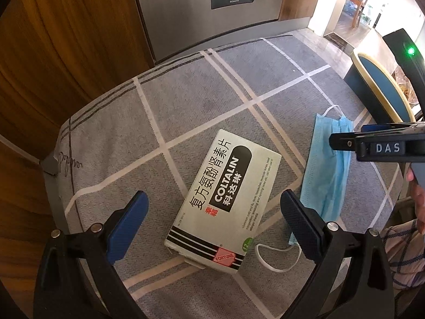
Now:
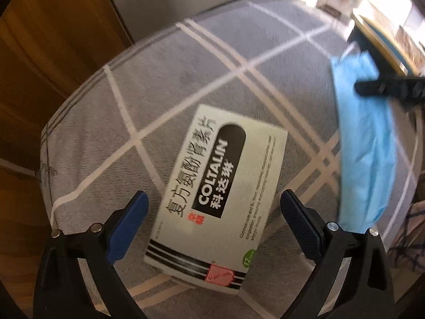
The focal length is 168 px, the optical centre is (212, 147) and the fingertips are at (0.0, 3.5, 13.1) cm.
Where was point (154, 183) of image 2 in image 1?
[177, 184]
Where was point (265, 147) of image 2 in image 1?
[264, 165]
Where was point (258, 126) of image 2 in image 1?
[261, 150]
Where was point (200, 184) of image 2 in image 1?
[217, 187]
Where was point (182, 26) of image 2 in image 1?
[206, 55]
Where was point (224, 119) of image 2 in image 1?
[237, 143]
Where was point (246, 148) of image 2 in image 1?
[251, 165]
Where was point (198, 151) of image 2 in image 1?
[216, 163]
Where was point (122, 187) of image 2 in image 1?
[149, 185]
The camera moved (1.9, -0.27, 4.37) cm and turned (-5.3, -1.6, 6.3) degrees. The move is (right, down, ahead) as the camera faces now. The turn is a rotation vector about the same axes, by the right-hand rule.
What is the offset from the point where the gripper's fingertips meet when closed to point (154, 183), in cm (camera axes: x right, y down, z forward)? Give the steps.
Same point in image 1: (177, 184)
Lens distortion: small
Without the rotation = (177, 184) rotated by (5.3, 1.6, -6.3) degrees = (186, 171)
Parallax in x = 186 - 154 = 32 px
Pixels from centre = 186 - 212 = -26 px
Depth = (focal length * move right - pixels from centre * move ahead) / parallax = (168 * 1.9 - (-26) * 4.37) / 32 = (319.2 - (-113.62)) / 32 = 432.82 / 32 = 13.5 cm
Right of the camera ≈ -5.0 cm
Down from the camera ≈ 3.0 cm
Offset = (right, down, depth) - fingertips = (-5.0, 3.0, 13.5) - (0.0, 3.5, 13.1) = (-5.0, -0.5, 0.4) cm
Between the fingers? maybe
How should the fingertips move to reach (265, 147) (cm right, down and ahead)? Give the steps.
Same point in image 1: (264, 165)
Lens distortion: small
Without the rotation = (264, 165) rotated by (5.3, 1.6, -6.3) degrees = (270, 143)
Parallax in x = 270 - 265 = 5 px, too small to triangulate
Estimated depth ≈ 11.2 cm
Right of the camera = (x - centre x) * depth / focal length = (265 - 212) * 11.2 / 168 = 3.5 cm
Down from the camera = (y - centre y) * depth / focal length = (147 - 147) * 11.2 / 168 = 0.0 cm
Offset = (right, down, depth) - fingertips = (3.5, 0.0, 11.2) - (0.0, 3.5, 13.1) = (3.5, -3.5, -1.9) cm
Between the fingers? no
